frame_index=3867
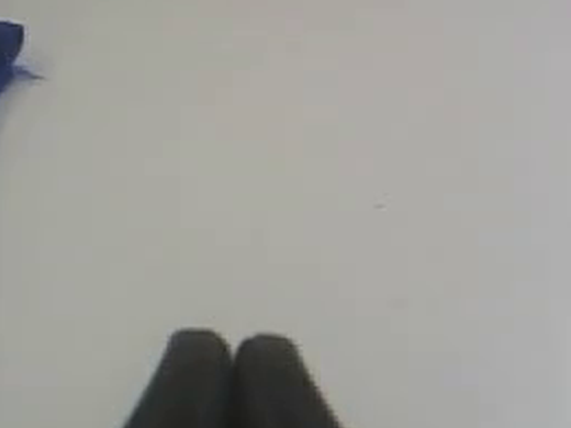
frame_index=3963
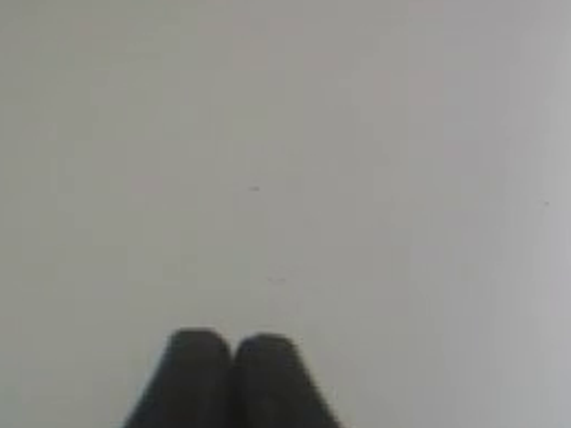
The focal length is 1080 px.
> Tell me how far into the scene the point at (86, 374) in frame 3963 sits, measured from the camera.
329 mm
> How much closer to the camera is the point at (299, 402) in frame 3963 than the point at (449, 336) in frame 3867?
247 mm
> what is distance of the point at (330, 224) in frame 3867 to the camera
390 mm
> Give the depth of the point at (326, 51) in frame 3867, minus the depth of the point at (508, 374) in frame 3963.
142 mm
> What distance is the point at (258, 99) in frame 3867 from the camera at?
450 mm
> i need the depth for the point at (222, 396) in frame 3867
101 mm
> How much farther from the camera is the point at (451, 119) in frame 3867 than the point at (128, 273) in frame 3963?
78 mm
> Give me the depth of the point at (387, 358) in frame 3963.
340 mm
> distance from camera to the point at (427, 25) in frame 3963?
503 mm
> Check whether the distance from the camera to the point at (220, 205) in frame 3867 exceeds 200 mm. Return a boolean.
True
